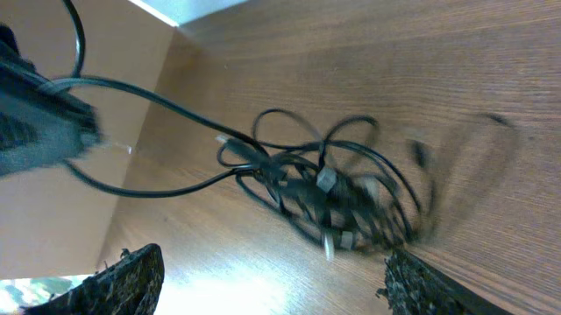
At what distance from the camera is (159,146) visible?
30.35 inches

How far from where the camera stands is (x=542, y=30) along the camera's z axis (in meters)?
0.265

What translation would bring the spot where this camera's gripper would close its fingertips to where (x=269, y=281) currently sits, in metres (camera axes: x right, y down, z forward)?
(-0.012, 0.144, 0.313)

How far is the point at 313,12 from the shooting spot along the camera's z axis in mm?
488

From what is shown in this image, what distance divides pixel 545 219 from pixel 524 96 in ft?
0.366

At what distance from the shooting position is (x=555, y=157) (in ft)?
0.778

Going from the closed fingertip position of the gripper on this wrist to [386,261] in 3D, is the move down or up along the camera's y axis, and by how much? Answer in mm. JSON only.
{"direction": "down", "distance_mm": 79}

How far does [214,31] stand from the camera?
722 mm

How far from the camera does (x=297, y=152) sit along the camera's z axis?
0.431 meters

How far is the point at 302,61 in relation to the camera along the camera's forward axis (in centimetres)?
47.3

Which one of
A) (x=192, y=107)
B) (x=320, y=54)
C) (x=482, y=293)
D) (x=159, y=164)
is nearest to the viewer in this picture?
(x=482, y=293)

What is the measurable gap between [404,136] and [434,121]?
3.5cm

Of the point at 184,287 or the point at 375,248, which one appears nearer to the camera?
the point at 375,248

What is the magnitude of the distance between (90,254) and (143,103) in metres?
0.487

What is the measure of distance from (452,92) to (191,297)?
0.523 metres

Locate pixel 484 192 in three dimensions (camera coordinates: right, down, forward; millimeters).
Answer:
(193, 33, 264)

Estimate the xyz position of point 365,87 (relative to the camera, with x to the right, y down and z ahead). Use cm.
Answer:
(11.7, -9.4, 37.9)

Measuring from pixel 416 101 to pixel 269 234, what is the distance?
270mm

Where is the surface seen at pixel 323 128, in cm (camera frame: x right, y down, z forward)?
(6.5, -4.2, 41.0)

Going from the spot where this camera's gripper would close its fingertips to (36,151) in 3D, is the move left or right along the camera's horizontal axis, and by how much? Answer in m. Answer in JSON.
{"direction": "left", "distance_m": 0.092}

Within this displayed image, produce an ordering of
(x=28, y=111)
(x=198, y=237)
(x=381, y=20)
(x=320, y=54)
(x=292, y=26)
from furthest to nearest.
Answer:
(x=198, y=237), (x=292, y=26), (x=320, y=54), (x=381, y=20), (x=28, y=111)

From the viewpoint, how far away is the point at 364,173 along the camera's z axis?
0.350m

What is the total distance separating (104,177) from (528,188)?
0.958 m

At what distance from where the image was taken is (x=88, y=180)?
2.679 feet

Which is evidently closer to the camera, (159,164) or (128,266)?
(128,266)

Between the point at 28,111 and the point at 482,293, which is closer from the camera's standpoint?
the point at 28,111

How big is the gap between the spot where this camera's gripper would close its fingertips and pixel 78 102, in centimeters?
9.7
